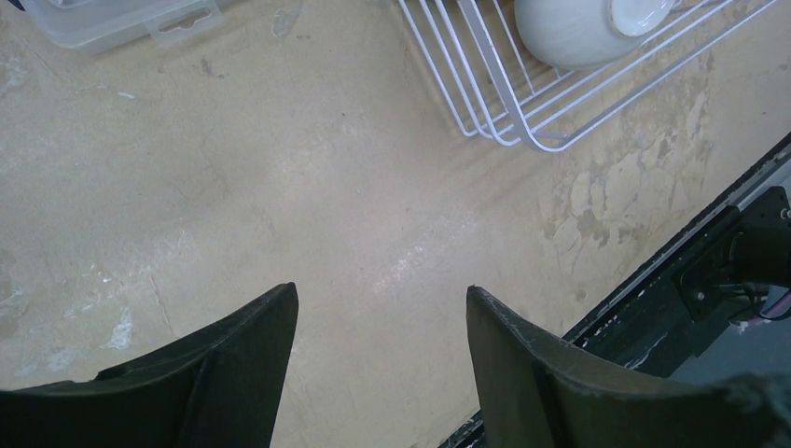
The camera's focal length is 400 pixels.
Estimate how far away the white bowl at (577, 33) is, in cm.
27.6
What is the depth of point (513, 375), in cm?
8.8
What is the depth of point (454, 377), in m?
0.371
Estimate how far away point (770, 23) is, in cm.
46.8
